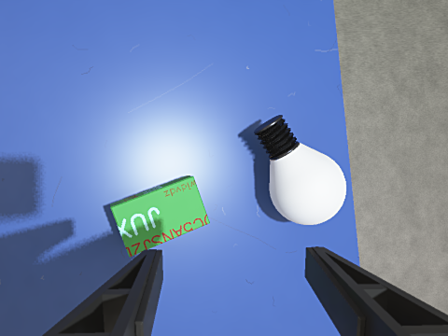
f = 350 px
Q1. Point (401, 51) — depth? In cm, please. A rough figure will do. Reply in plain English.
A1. Point (401, 51) lies at roughly 128 centimetres from the camera.

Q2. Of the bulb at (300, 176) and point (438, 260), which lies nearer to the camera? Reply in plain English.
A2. Of the bulb at (300, 176) and point (438, 260), the camera is closer to the bulb at (300, 176).

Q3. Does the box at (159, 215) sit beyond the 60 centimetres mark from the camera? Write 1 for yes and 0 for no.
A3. 0

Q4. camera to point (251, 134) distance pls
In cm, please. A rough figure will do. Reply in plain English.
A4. Relative to the camera, point (251, 134) sits at a depth of 30 centimetres.

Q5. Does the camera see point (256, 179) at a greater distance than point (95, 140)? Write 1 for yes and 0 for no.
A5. 1

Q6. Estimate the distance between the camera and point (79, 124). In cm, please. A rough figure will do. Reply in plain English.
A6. The camera is separated from point (79, 124) by 25 centimetres.

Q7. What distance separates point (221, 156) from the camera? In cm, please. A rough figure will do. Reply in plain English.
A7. Judging by eye, point (221, 156) is 29 centimetres from the camera.

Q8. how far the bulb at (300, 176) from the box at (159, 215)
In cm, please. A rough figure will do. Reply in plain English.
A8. The distance of the bulb at (300, 176) from the box at (159, 215) is about 10 centimetres.

